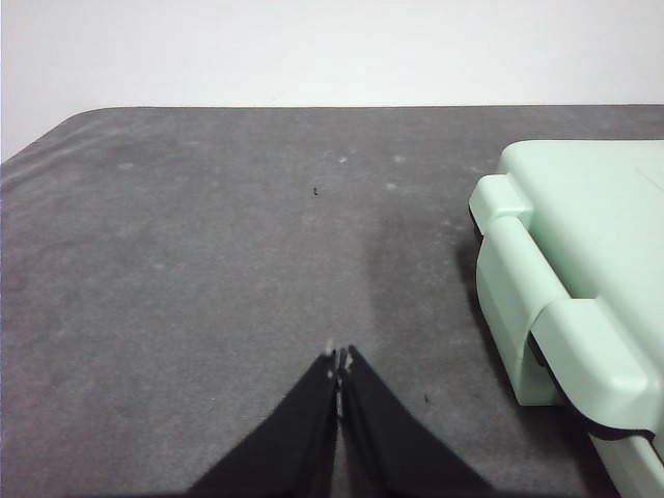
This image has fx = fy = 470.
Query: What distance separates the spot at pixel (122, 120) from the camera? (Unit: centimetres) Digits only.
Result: 63.8
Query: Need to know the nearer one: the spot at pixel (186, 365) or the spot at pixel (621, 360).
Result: spot at pixel (621, 360)
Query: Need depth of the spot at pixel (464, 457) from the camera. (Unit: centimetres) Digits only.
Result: 22.6
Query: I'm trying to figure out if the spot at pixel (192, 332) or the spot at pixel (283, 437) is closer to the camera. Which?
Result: spot at pixel (283, 437)
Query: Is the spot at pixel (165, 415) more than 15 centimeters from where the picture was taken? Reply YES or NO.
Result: YES.
